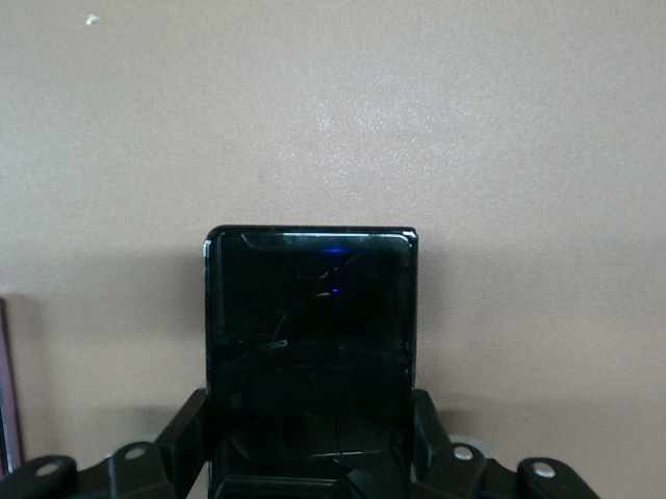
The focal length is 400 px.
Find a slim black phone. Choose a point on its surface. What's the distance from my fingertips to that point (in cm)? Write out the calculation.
Where the fingertips would meet: at (310, 406), depth ~ 16.4 cm
Slim black phone: at (310, 306), depth ~ 13.1 cm
Ahead = object depth - fingertip depth = 13.1 - 16.4 = -3.3 cm
Right of the fingertips ~ 0.2 cm
Down from the fingertips ~ -4.5 cm
Distance = sqrt(ahead**2 + right**2 + down**2) = sqrt((-3.3)**2 + 0.2**2 + (-4.5)**2) = 5.6 cm
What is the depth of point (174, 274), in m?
0.14
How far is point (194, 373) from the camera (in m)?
0.14
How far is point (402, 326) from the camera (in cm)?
13.1
